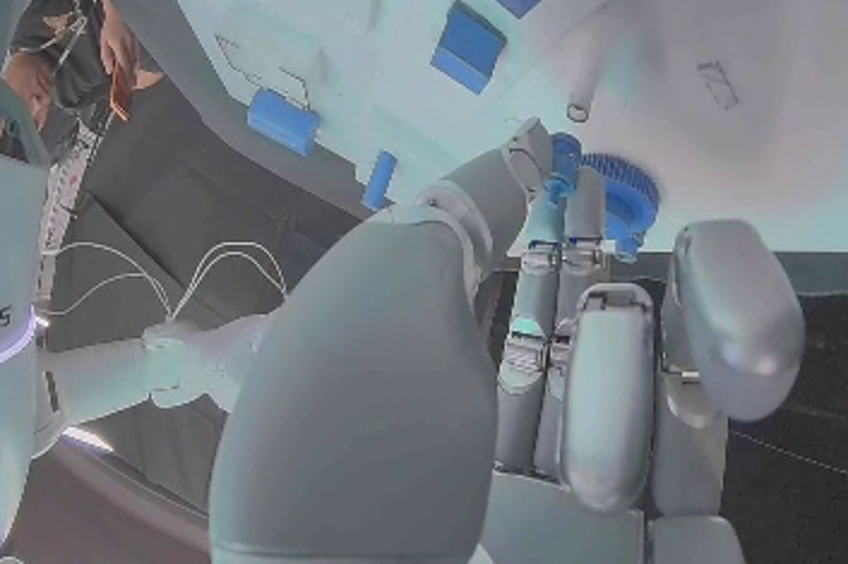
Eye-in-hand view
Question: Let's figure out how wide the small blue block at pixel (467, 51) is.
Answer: 2.0 cm.

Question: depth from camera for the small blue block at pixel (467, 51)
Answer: 10.4 cm.

